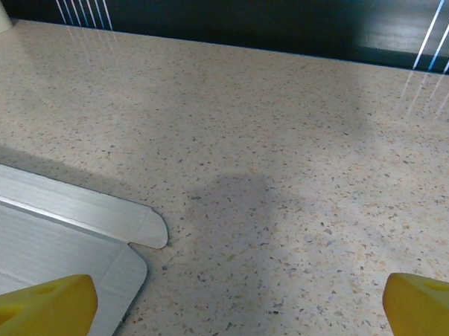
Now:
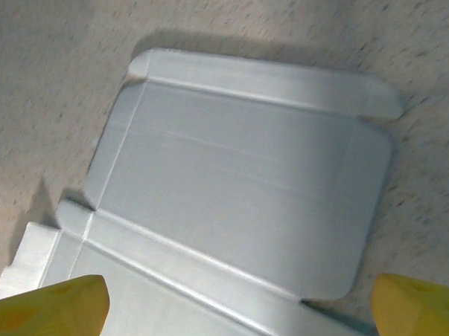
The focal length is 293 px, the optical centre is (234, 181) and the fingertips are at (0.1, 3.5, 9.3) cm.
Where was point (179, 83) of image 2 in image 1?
out of view
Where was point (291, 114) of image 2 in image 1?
[66, 231]
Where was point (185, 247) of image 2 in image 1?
out of view
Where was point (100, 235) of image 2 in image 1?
out of view
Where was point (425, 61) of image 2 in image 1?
[197, 203]
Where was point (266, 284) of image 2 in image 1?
out of view
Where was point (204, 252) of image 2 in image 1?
out of view
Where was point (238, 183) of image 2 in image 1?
out of view
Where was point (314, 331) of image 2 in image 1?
out of view
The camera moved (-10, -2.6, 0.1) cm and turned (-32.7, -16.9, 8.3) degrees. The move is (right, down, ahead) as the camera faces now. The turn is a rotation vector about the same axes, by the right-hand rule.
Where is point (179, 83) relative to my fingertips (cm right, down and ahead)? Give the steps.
In image 1: out of view, so can't triangulate
Depth ≈ 26.4 cm
Right of the camera = (x - centre x) · depth / focal length = (179 - 234) · 26.4 / 293 = -5.0 cm
Down from the camera = (y - centre y) · depth / focal length = (83 - 181) · 26.4 / 293 = -8.8 cm
From the fingertips = (right, down, depth) - fingertips = (-5.0, -8.8, 26.4) - (0.1, 3.5, 9.3) = (-5.1, -12.3, 17.1) cm
Between the fingers? no
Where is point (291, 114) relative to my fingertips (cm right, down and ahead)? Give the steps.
In image 1: (66, 231)
Lens distortion: small
Without the rotation = (66, 231) rotated by (32.7, 16.9, -8.3) degrees = (159, 77)
Shift in x = 159 - 291 = -132 px
Pixels from centre = 159 - 234 = -75 px
Depth = (focal length · move right - pixels from centre · move ahead) / shift = (293 · (-10) - (-75) · 0.1) / (-132) = (-2930 - (-7.5)) / (-132) = -2922.5 / (-132) = 22.1 cm
Right of the camera = (x - centre x) · depth / focal length = (291 - 234) · 22.1 / 293 = 4.3 cm
Down from the camera = (y - centre y) · depth / focal length = (114 - 181) · 22.1 / 293 = -5.1 cm
From the fingertips = (right, down, depth) - fingertips = (4.3, -5.1, 22.1) - (0.1, 3.5, 9.3) = (4.2, -8.6, 12.8) cm
Between the fingers? no
